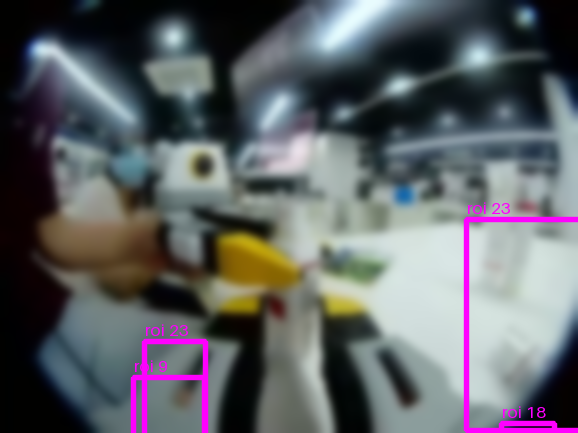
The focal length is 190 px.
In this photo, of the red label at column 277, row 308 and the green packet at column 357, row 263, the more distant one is the green packet.
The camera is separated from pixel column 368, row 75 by 226.2 centimetres.
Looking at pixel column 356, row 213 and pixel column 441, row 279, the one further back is pixel column 356, row 213.
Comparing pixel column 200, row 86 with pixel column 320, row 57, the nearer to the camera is pixel column 320, row 57.
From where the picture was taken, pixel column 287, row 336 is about 10.5 centimetres away.
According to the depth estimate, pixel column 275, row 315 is 10.4 centimetres from the camera.
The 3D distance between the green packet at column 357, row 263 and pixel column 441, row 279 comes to 15.5 centimetres.
